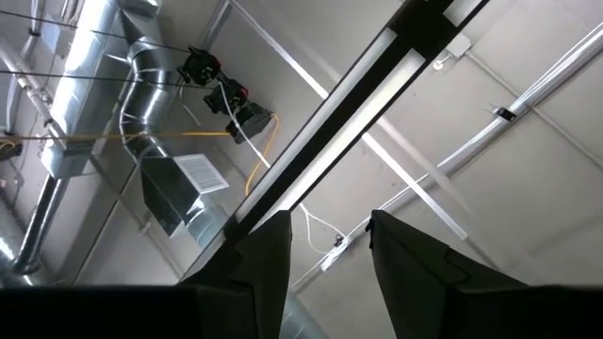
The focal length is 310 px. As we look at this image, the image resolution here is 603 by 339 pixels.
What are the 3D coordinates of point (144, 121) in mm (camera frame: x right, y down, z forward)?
(-1306, -422, 2488)

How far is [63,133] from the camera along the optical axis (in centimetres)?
296.6

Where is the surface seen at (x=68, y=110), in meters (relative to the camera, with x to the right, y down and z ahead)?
(-2.232, -0.586, 2.861)

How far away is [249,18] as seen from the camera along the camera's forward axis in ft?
7.297

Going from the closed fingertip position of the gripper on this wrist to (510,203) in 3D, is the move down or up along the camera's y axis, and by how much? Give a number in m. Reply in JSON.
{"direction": "down", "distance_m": 0.148}

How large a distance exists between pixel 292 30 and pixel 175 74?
1.023 meters

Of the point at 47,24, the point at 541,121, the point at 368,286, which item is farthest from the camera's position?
the point at 47,24

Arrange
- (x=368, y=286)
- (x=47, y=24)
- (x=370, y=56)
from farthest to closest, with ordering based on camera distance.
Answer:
1. (x=47, y=24)
2. (x=368, y=286)
3. (x=370, y=56)

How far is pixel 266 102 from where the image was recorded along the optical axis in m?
2.303

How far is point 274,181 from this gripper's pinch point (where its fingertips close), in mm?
1289

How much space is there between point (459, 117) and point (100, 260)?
4.011 meters

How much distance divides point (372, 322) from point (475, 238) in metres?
1.163

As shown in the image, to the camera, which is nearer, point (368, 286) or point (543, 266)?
point (543, 266)

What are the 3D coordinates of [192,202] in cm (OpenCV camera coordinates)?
(-79.7, 21.8, 218.2)

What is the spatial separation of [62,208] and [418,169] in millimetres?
4194

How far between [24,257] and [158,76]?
128.95 inches

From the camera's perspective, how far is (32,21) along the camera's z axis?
3.247m

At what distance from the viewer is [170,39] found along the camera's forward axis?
2.613m

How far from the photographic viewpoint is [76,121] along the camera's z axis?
2.840 meters

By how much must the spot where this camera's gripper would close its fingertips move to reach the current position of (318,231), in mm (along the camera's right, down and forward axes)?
(99, 412, 2138)

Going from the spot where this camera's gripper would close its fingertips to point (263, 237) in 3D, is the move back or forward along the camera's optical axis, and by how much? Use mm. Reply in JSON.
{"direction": "back", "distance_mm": 28}

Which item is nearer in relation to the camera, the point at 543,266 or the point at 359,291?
the point at 543,266

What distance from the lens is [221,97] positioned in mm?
2284

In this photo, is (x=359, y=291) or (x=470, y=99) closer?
(x=470, y=99)

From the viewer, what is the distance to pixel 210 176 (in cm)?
231.7

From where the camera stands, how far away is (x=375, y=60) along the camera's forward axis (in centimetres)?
107.0

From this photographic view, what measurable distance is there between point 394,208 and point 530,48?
3.702 feet
